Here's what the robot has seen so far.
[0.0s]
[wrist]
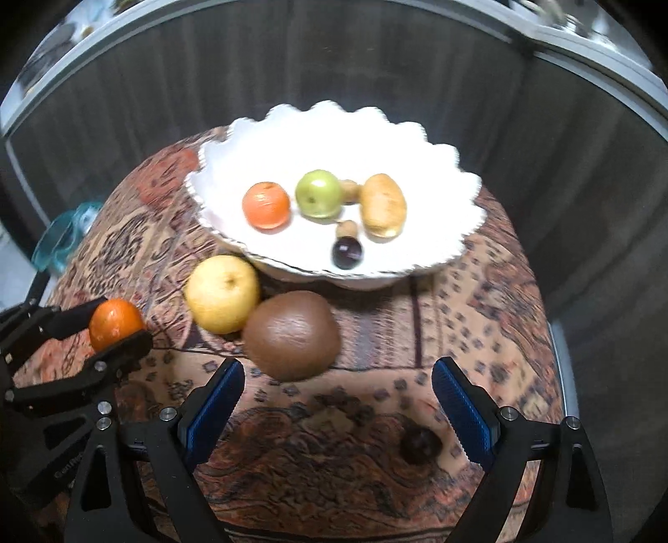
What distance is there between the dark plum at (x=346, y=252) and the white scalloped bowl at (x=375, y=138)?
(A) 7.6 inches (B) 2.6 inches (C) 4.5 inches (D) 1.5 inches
(A) 7.6 inches
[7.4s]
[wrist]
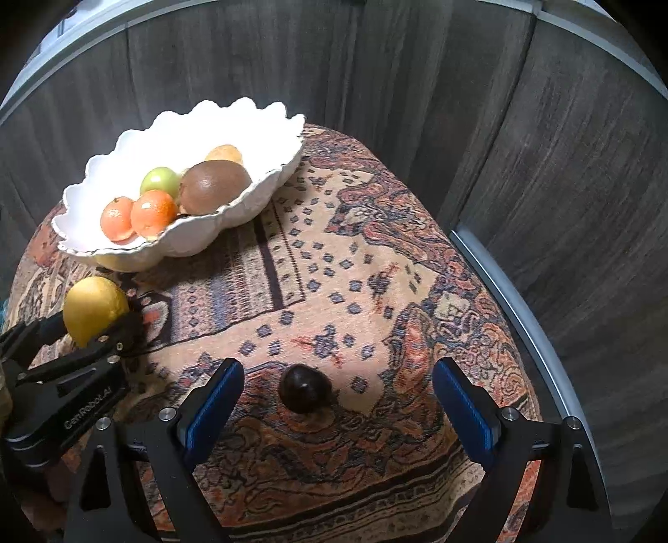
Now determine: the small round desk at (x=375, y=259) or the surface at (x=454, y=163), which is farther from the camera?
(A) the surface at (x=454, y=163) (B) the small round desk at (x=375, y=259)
(A) the surface at (x=454, y=163)
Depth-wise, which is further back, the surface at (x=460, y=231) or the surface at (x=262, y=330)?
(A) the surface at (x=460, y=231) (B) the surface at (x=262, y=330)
(A) the surface at (x=460, y=231)
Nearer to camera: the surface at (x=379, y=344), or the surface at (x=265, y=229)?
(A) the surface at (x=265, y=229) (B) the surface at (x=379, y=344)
(B) the surface at (x=379, y=344)
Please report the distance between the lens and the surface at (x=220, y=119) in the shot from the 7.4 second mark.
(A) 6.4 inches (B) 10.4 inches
(B) 10.4 inches
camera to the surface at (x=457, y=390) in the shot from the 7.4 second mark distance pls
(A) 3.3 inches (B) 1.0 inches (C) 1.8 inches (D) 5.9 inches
(A) 3.3 inches
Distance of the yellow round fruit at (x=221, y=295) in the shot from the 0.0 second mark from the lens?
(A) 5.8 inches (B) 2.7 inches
(A) 5.8 inches
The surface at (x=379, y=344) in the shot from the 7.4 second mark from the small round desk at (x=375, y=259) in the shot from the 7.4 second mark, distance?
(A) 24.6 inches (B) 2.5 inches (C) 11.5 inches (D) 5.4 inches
(B) 2.5 inches
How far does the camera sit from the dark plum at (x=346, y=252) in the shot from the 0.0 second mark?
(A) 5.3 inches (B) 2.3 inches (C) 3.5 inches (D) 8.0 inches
(D) 8.0 inches
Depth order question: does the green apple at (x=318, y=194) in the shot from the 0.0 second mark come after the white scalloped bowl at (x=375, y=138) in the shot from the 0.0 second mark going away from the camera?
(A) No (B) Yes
(A) No
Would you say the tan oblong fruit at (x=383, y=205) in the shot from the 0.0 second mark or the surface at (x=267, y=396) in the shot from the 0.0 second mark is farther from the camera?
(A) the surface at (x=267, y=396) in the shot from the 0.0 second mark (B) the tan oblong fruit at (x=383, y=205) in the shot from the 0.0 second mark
(B) the tan oblong fruit at (x=383, y=205) in the shot from the 0.0 second mark
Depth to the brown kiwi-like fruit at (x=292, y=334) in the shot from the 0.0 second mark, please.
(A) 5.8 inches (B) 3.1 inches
(A) 5.8 inches
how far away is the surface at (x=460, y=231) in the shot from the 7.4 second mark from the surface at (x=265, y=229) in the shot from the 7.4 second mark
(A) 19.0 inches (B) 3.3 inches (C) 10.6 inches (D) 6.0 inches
(C) 10.6 inches
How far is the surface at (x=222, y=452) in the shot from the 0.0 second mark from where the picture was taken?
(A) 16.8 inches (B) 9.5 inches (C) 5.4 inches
(C) 5.4 inches
